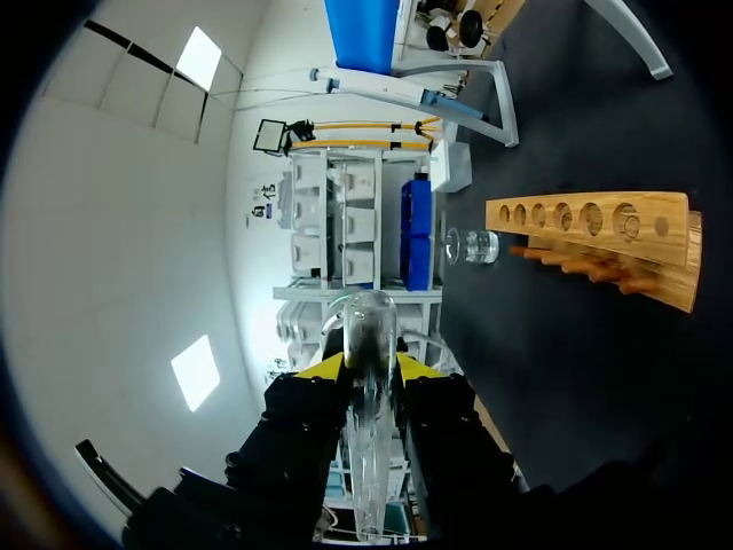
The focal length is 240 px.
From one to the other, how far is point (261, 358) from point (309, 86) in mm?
3258

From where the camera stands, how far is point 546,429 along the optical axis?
7.58 inches

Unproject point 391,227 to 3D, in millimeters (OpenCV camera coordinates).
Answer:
(192, -397, 2356)

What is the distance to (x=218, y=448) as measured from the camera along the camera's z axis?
68.87 inches

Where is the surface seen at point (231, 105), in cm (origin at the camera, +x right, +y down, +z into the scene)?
(-164.6, -190.6, 201.5)

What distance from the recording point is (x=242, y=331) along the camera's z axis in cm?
259.2

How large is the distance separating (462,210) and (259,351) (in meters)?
2.873

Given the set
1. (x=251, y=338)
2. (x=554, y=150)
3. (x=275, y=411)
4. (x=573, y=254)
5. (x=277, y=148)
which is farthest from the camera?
(x=251, y=338)

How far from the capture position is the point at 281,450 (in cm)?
6.0

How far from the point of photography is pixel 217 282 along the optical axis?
2250 mm

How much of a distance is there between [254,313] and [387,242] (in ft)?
5.602

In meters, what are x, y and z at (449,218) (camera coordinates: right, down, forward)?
(0.225, -0.143, 0.663)

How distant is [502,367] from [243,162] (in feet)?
9.295

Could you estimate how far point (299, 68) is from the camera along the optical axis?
2001mm

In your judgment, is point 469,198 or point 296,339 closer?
point 469,198

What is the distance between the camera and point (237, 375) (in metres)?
2.525

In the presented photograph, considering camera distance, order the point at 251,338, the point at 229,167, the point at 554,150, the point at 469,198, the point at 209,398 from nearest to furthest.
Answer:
the point at 554,150
the point at 469,198
the point at 209,398
the point at 229,167
the point at 251,338

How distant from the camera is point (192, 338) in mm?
1789

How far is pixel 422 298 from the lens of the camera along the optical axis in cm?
192.2

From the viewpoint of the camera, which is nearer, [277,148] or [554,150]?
[554,150]

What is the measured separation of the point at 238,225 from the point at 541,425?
2.815 metres

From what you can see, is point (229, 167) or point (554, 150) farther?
point (229, 167)

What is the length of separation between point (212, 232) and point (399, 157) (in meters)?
2.053
